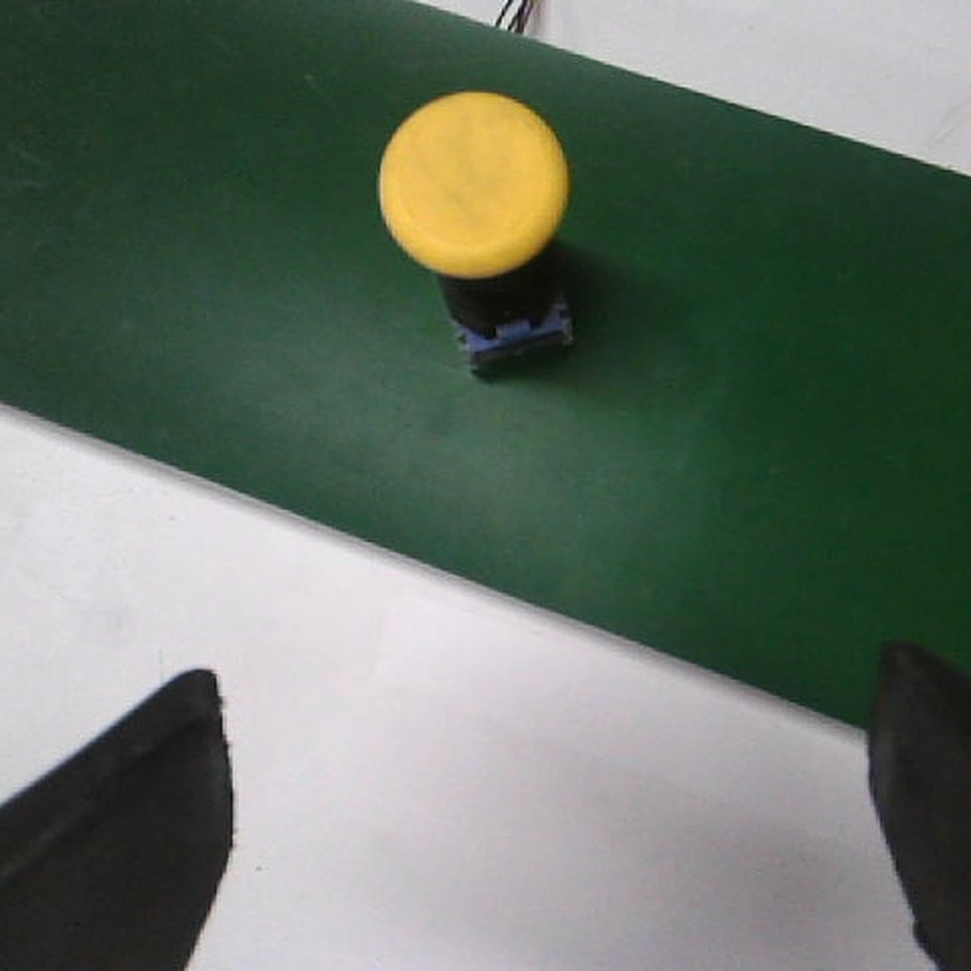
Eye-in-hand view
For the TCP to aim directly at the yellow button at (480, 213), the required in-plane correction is one centimetre to the left and five centimetres up.
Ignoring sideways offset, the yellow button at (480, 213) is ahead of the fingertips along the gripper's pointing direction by nine centimetres.
